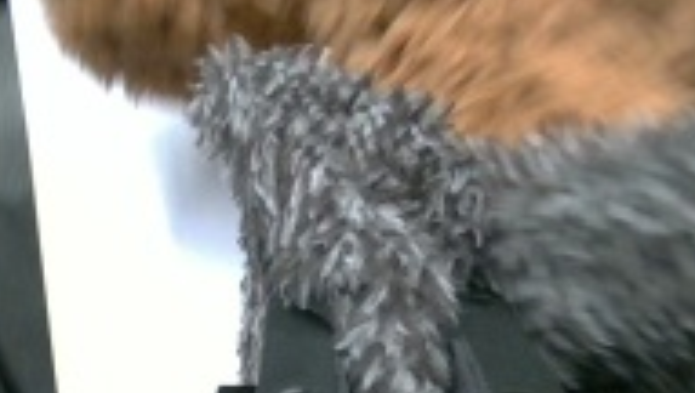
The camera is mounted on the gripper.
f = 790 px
How far off is the spot at (584,267) from whoever took this picture?
I'd say 9.4 cm.
What depth would a depth sensor at the camera report for the spot at (667,158)?
Maybe 9.7 cm.
What is the distance between the camera and the spot at (609,103)?
It's roughly 11.4 cm from the lens.
What's the distance to the spot at (285,158) from the camera position?
Close to 10.1 cm.
I'd like the distance from the camera to the spot at (285,63).
Roughly 12.1 cm from the viewpoint.
What's the 3D distance the spot at (289,234) to the spot at (529,263)?
Approximately 2.9 cm.
What's the straight distance from the spot at (285,158) over to the spot at (285,63)?
~2.5 cm
